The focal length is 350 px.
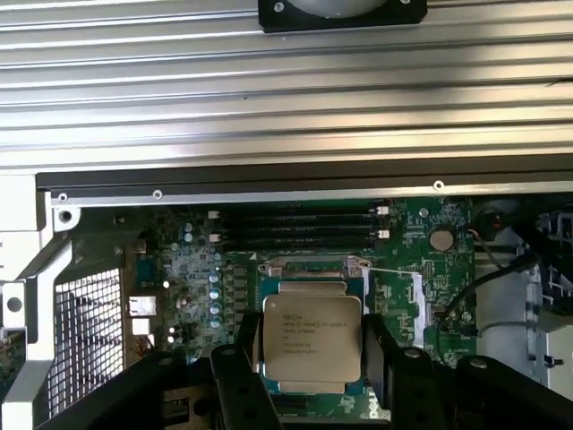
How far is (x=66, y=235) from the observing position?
191 millimetres

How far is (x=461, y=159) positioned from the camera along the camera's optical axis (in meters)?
0.167

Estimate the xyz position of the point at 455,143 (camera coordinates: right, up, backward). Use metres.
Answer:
(0.163, 0.072, -0.337)

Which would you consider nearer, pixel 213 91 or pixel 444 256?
pixel 444 256

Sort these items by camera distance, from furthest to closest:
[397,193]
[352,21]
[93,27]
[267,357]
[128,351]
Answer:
[93,27] → [352,21] → [128,351] → [397,193] → [267,357]

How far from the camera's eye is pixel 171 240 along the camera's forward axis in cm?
33.1

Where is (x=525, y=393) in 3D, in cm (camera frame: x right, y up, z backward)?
(5.7, -4.1, -8.2)

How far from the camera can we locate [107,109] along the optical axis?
35.6cm

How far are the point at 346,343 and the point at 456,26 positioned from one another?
33.7 centimetres

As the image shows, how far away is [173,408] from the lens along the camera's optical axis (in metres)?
0.093

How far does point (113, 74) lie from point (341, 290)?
1.121ft

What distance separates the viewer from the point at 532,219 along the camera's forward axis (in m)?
0.316

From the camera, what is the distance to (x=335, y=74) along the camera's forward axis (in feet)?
1.131

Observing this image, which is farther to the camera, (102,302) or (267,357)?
(102,302)

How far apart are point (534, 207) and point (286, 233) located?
0.225 m

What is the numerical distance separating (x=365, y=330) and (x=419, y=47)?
30.6 cm

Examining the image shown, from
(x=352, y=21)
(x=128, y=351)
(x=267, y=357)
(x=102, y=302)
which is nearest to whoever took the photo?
(x=267, y=357)

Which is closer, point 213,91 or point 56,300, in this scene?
point 56,300

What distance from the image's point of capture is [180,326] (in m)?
0.330

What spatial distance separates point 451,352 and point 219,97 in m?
0.327

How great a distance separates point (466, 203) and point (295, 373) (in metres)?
0.249

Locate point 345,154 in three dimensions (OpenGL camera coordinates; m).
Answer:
(0.058, 0.063, -0.343)

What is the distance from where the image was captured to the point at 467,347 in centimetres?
31.6
